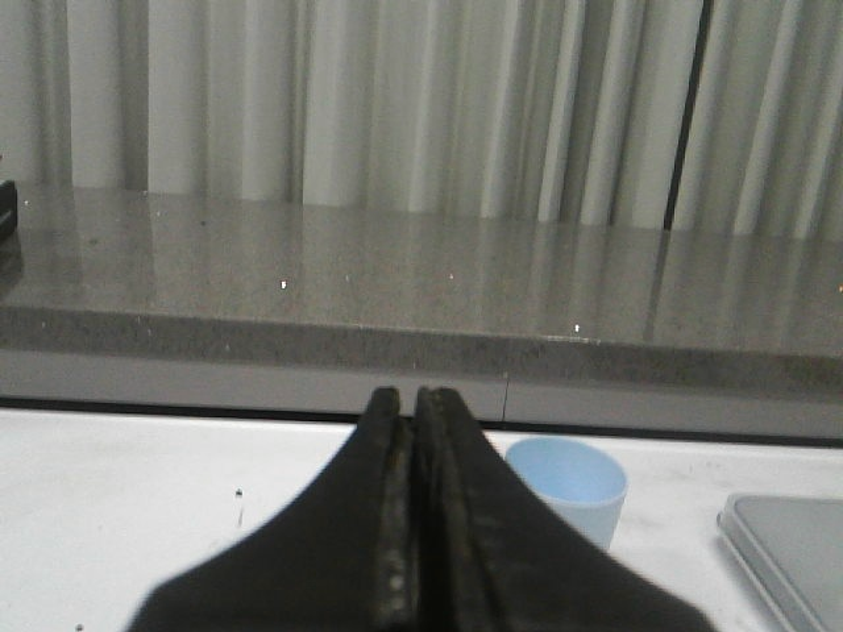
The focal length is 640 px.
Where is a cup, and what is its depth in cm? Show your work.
Location: (569, 487)
Edge pixels: (528, 438), (619, 514)
Size in pixels = √((619 - 528)² + (514 - 438)²) = 119 px
Physical size ≈ 7.6 cm
Distance = focal length × physical size / size in pixels = 640 × 7.6 / 119 = 40.9 cm
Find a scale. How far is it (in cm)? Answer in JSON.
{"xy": [787, 540], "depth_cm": 41.8}
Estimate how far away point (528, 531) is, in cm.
7.4
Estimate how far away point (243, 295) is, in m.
0.637
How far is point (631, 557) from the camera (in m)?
0.450
